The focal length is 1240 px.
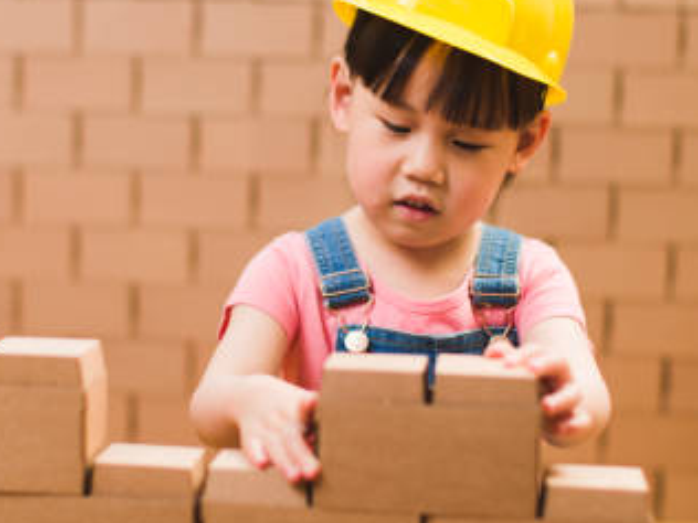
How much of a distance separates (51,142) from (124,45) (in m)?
0.32

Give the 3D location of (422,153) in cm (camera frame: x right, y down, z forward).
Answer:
(9, -13, 152)

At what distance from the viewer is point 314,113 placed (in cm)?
318

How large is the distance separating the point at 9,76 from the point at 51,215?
0.37m

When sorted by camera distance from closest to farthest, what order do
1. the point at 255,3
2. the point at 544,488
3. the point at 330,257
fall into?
the point at 544,488, the point at 330,257, the point at 255,3

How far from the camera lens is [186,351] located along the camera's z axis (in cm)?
327

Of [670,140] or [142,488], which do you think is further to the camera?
[670,140]

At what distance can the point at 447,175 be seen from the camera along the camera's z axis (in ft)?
5.07

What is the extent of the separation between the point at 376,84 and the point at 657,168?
5.96ft

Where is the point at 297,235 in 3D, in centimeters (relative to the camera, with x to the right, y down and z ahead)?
(-7, -4, 177)

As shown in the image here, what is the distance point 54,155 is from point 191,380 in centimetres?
69

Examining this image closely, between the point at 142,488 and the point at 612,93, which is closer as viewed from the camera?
the point at 142,488

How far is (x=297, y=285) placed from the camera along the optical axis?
1683mm

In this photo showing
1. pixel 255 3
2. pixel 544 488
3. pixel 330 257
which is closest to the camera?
pixel 544 488

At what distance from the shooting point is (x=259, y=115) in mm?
3191

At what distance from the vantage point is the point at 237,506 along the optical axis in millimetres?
1288

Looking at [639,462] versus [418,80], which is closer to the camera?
[418,80]

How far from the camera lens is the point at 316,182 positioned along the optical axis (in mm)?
3207

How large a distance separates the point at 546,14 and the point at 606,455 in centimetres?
200

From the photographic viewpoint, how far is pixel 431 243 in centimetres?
166

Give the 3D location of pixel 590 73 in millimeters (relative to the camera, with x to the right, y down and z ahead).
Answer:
(608, -473, 3161)

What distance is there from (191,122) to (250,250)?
0.36m

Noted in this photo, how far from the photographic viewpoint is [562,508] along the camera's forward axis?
1.27 m
